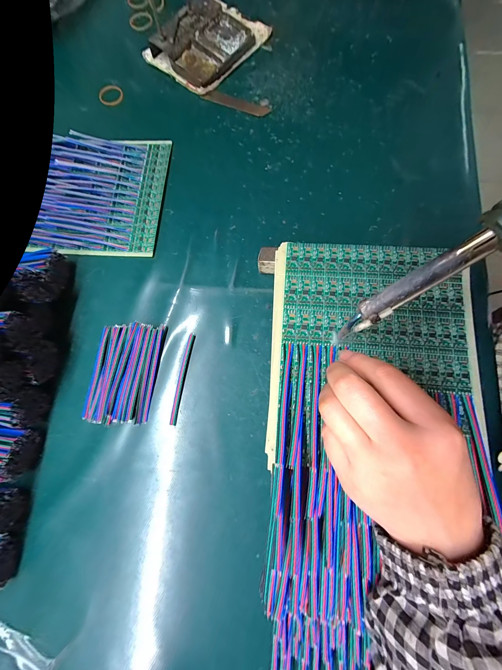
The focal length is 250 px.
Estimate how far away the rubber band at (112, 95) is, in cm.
34.7
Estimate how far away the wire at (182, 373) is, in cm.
26.3
